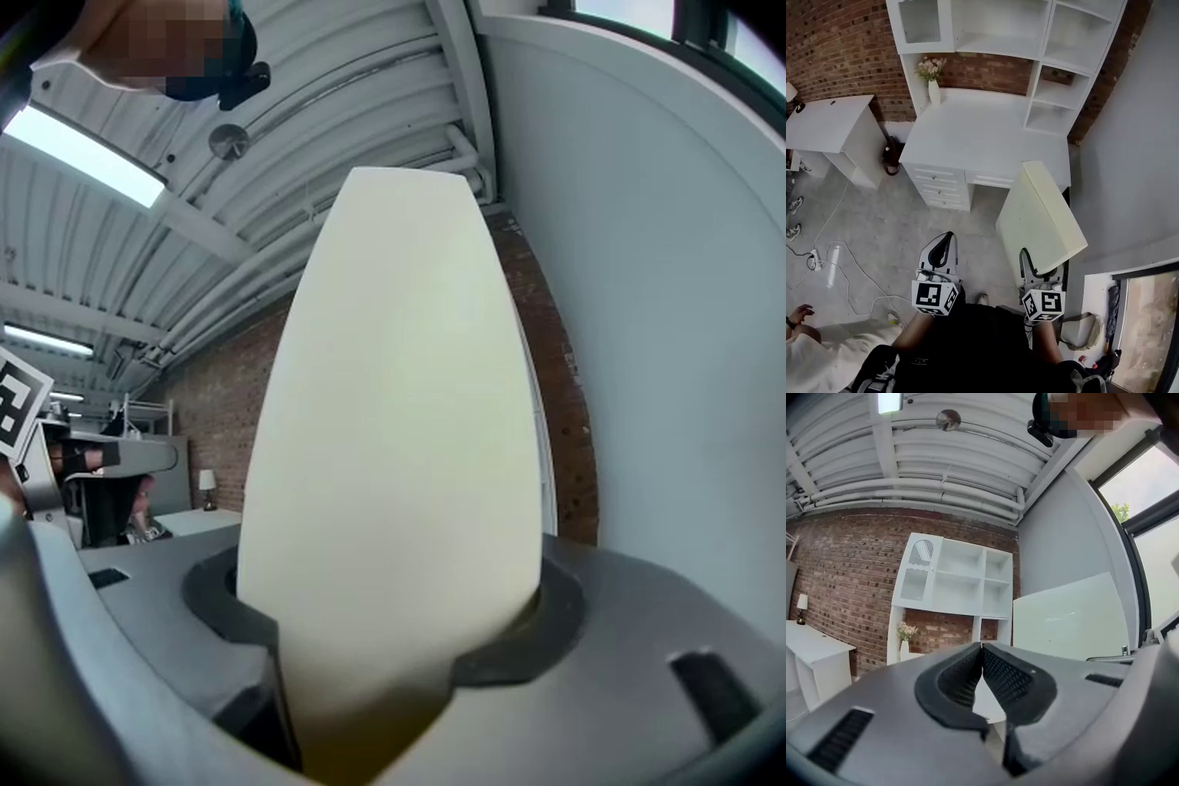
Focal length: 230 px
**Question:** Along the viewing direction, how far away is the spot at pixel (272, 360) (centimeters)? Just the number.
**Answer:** 173

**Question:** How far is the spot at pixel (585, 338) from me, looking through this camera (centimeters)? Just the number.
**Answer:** 90

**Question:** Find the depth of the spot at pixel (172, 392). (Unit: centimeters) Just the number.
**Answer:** 239

